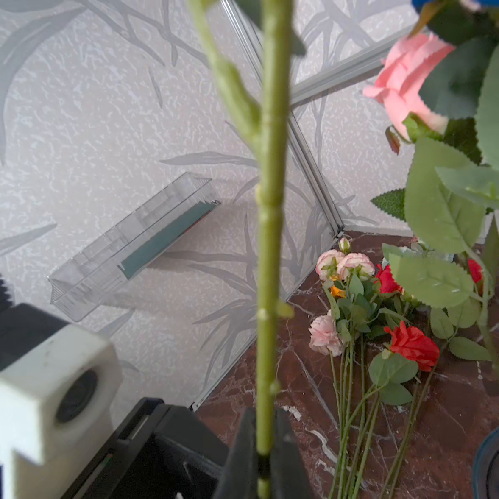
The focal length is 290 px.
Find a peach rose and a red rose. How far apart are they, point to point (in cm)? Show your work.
Peach rose: pixel (416, 54), depth ~ 15.6 cm
Red rose: pixel (413, 345), depth ~ 44.0 cm
Gap in the image plane ~ 27.6 cm
Depth gap = 44.0 - 15.6 = 28.4 cm
Total distance = sqrt(gap in the image plane**2 + depth gap**2) = sqrt(27.6**2 + 28.4**2) = 39.6 cm
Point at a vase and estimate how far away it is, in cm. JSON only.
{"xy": [492, 481], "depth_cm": 18.9}
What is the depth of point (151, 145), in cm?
63.0
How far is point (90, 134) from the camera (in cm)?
56.7
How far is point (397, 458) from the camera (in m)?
0.398
